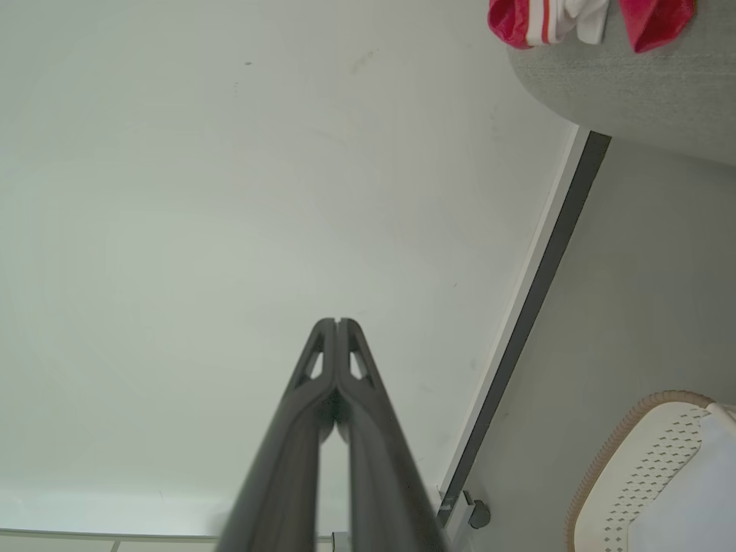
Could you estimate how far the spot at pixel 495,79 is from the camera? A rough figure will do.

23 inches

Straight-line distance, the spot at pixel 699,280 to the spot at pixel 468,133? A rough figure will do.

15 inches

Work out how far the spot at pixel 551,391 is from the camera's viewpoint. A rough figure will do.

29 inches

